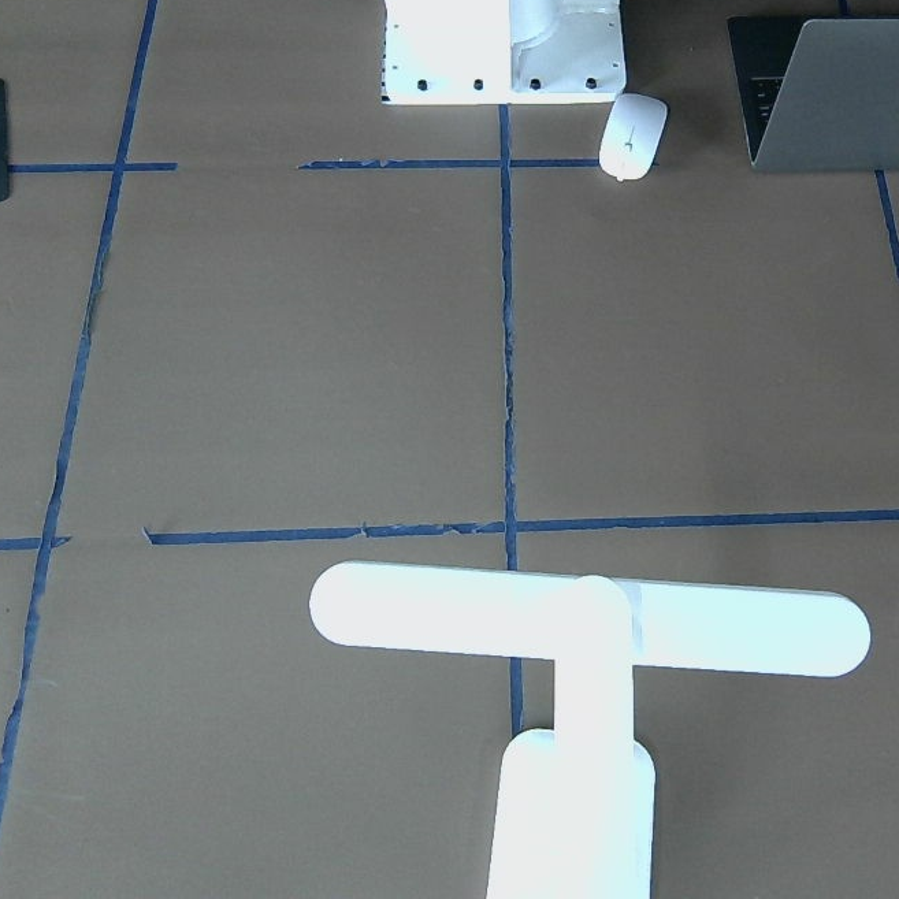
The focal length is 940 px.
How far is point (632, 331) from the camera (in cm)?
92.0
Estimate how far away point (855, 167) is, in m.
1.003
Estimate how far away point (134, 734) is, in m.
0.753
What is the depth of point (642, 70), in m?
1.054
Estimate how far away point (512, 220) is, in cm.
96.5
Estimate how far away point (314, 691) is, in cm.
77.4
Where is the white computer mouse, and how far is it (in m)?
(632, 132), 0.992 m
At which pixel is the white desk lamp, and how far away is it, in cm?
(574, 806), 42.3 cm
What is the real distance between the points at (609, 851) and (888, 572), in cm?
49.7
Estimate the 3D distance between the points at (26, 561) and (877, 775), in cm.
73.4
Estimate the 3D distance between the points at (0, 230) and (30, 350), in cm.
14.7
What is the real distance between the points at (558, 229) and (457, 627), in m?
0.583
